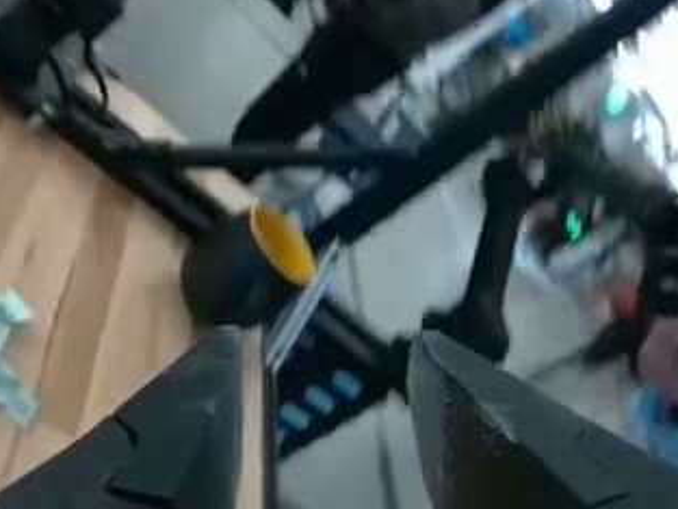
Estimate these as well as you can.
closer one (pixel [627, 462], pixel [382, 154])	Pixel [627, 462]
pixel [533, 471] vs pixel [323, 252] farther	Pixel [323, 252]
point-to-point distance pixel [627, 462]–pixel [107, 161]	65.7 cm
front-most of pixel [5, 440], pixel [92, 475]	Pixel [92, 475]
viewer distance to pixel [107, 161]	66.6 cm
